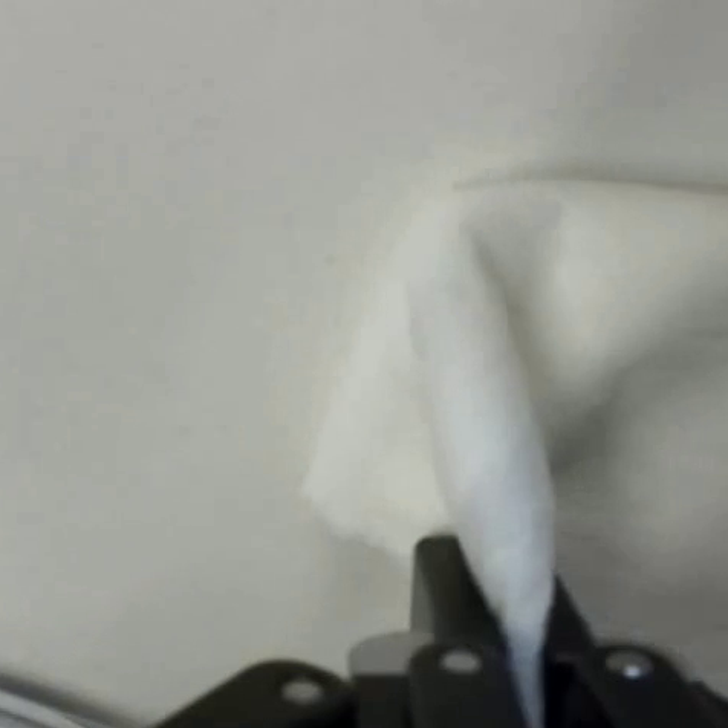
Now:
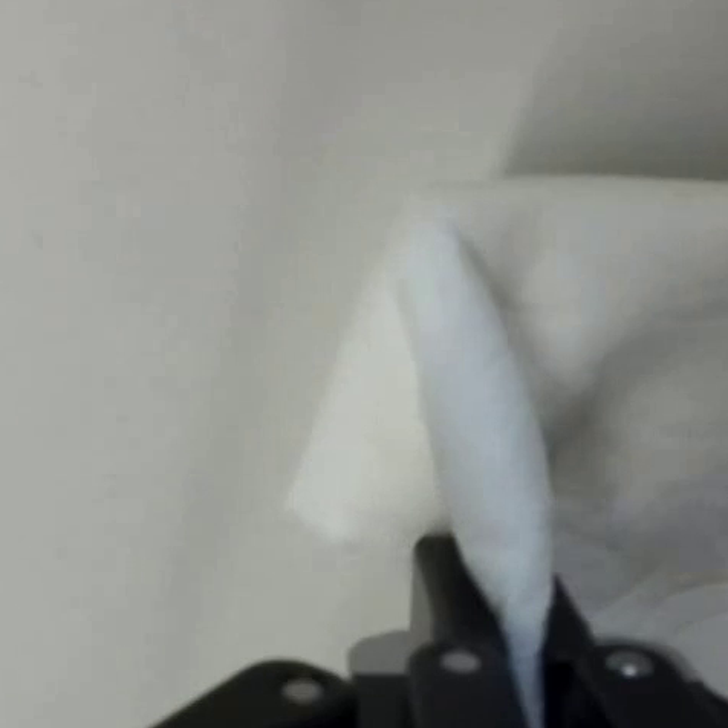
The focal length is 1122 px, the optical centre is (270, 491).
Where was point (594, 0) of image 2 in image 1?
out of view
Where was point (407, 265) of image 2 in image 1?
moved
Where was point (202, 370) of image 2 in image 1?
[587, 26]
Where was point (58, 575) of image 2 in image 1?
[323, 286]
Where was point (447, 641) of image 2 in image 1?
on the gripper
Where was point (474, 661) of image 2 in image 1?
on the gripper
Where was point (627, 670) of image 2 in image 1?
on the gripper
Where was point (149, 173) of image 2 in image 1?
out of view
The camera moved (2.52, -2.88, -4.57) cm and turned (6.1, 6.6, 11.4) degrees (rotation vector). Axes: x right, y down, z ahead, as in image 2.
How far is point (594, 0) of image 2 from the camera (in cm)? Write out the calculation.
In image 1: out of view, so can't triangulate
Depth ≈ 18.1 cm
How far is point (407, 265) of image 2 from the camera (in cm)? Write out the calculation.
In image 1: it moved, so can't triangulate
Depth ≈ 16.3 cm
